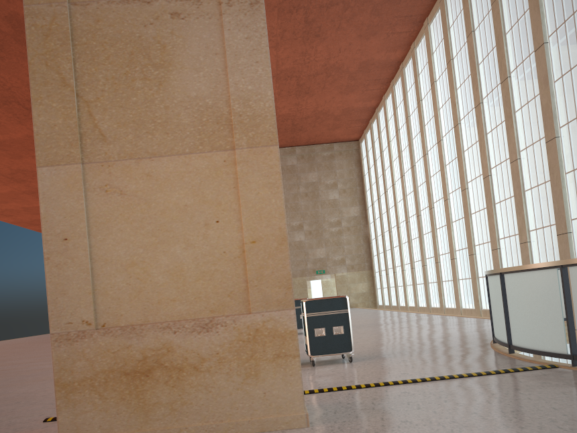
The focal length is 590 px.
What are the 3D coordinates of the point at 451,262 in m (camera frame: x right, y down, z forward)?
(9.64, 2.75, 35.10)

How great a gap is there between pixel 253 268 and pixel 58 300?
7.93 ft

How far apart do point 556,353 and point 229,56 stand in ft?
23.7

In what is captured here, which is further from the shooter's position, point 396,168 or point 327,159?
point 327,159

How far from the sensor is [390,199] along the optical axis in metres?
50.8

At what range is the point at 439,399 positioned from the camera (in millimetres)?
8031

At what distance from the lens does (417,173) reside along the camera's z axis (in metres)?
41.6

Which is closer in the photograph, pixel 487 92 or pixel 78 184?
pixel 78 184

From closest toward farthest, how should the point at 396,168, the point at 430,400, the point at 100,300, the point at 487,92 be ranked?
the point at 100,300
the point at 430,400
the point at 487,92
the point at 396,168

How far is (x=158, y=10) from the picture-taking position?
307 inches

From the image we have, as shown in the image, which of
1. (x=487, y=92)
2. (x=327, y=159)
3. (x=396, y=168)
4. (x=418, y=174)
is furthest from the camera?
(x=327, y=159)

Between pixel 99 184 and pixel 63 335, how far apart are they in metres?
1.93

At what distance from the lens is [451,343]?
50.4 ft

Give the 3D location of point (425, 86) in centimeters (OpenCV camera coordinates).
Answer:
(862, -812, 3821)

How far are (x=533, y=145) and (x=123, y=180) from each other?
20.4m

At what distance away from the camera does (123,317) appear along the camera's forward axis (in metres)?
7.25

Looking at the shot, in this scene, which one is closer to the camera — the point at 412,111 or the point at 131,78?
the point at 131,78

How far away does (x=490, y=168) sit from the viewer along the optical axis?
28467 millimetres

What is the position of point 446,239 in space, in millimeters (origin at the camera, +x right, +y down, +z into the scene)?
(9618, 1402, 36186)

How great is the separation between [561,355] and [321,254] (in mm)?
51736

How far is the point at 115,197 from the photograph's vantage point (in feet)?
24.5

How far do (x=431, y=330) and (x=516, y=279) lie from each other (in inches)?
373

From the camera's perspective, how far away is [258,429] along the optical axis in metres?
7.05
